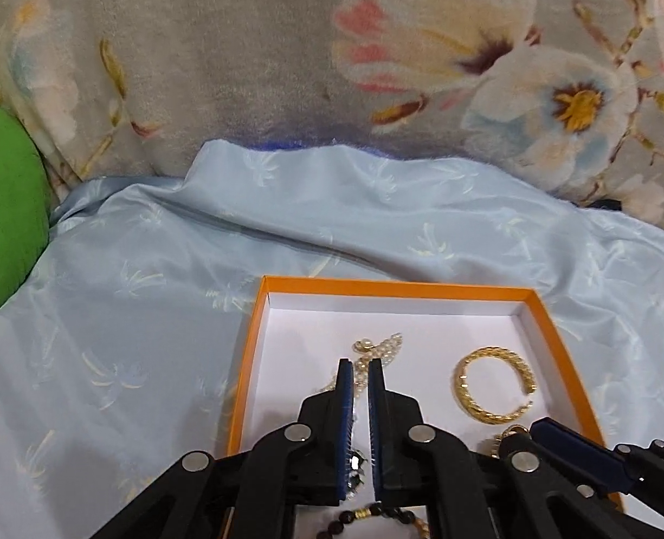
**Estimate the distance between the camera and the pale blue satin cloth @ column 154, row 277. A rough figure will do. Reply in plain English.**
About 10 in from the camera.

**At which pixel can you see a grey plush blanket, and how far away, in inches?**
column 230, row 38, 9 in

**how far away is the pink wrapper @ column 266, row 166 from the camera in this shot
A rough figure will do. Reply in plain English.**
I can't see the pink wrapper here.

